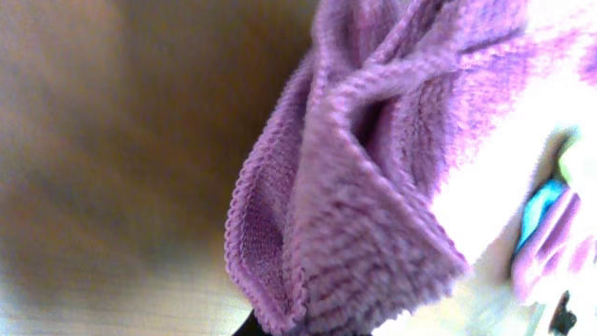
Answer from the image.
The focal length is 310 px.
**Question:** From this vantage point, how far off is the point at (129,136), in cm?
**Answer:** 7.8 cm

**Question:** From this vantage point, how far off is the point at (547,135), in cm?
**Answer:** 37.2 cm

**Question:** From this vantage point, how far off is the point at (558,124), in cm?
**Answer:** 37.8 cm

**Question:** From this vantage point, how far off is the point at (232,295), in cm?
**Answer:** 11.5 cm

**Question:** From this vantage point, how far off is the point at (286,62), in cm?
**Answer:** 10.1 cm

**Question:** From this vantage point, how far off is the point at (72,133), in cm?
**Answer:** 7.1 cm

